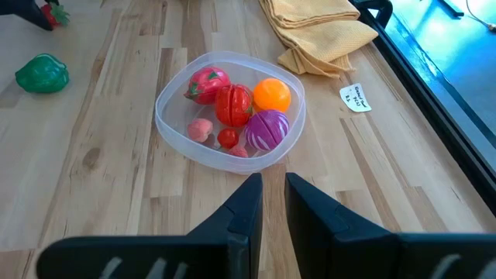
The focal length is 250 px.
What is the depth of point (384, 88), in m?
0.427
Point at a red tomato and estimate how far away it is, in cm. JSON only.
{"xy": [228, 138], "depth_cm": 31.8}
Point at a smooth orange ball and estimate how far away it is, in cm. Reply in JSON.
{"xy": [271, 92], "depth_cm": 33.2}
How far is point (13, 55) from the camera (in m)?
0.404
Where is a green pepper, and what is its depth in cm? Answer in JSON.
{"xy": [42, 77], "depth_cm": 33.7}
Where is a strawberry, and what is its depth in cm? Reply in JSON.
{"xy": [56, 15], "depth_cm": 44.4}
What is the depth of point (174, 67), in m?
0.415
